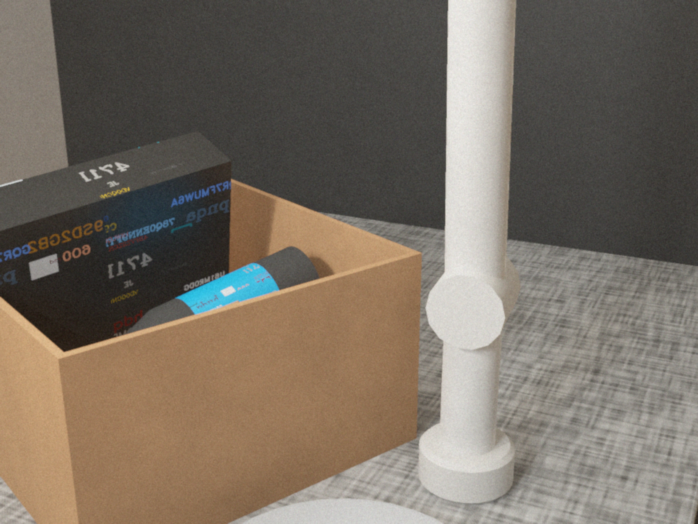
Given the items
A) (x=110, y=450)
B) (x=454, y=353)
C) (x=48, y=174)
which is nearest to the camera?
(x=110, y=450)

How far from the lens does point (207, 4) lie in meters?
1.366

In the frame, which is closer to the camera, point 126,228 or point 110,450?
point 110,450

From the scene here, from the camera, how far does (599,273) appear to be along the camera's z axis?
1155mm

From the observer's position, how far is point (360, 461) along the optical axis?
2.454 ft

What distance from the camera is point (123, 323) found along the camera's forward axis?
2.644 ft

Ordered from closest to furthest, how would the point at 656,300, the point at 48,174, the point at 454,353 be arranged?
1. the point at 454,353
2. the point at 48,174
3. the point at 656,300

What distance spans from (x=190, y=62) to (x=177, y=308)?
0.776m

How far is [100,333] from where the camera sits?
2.608 feet

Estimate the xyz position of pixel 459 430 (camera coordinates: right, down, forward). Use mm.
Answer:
(83, 128, 690)

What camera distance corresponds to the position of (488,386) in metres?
0.678

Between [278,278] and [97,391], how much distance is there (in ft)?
0.741

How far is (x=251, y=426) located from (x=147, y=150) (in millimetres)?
264

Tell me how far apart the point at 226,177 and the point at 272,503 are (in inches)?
10.88

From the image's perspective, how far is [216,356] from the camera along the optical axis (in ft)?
2.052

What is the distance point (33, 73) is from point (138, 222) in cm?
265.0

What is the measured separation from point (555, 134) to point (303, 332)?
65.3cm

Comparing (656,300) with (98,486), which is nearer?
(98,486)

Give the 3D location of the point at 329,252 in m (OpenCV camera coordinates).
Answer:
(-0.018, -0.008, 0.817)

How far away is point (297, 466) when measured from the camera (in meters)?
0.704

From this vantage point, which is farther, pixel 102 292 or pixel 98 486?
pixel 102 292

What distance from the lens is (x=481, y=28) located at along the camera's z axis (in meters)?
0.586

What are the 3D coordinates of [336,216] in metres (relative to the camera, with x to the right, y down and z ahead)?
(-0.019, -0.069, 1.378)
